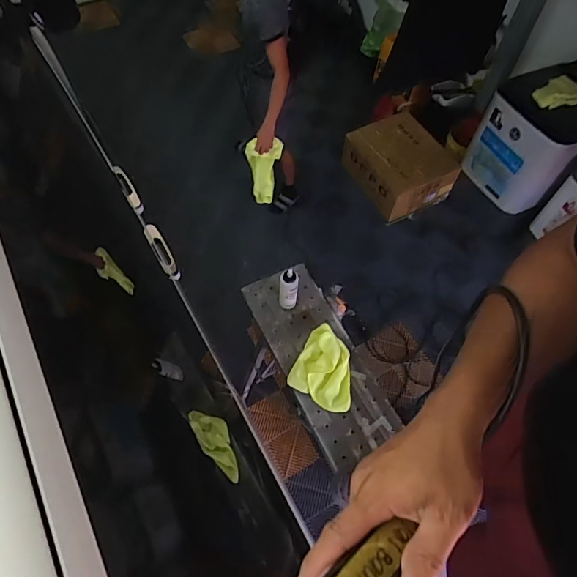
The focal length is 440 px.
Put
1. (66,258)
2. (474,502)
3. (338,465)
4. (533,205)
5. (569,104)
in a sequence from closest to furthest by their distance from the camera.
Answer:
1. (474,502)
2. (338,465)
3. (66,258)
4. (569,104)
5. (533,205)

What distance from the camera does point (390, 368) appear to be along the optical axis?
2220 millimetres

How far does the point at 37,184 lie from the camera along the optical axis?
4.441ft

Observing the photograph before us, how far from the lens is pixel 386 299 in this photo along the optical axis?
2276mm

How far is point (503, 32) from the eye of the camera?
6.865 ft

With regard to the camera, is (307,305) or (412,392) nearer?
(307,305)

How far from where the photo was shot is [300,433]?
2.075 metres

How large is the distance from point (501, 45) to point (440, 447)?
2.492 m

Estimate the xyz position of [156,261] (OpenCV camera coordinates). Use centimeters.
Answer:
(-45.5, -9.2, 152.1)

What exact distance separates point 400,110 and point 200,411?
2.091m

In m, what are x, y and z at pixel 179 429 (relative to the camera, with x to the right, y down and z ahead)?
(-0.282, 0.364, 1.139)

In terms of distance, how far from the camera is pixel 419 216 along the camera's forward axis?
2.549 metres

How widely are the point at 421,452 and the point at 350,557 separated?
80 mm

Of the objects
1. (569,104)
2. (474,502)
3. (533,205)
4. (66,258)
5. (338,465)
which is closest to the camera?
(474,502)

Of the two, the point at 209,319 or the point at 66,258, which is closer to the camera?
the point at 66,258

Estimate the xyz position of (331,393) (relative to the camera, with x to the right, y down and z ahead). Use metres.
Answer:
(0.128, 0.313, 1.316)

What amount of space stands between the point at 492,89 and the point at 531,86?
1.422 feet

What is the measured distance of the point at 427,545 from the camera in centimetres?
26.9

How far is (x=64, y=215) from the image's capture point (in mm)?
1385

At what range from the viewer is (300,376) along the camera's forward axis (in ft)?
4.314

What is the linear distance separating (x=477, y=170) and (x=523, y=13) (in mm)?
722

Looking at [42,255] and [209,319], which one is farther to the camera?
[209,319]

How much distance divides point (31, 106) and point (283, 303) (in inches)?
38.29
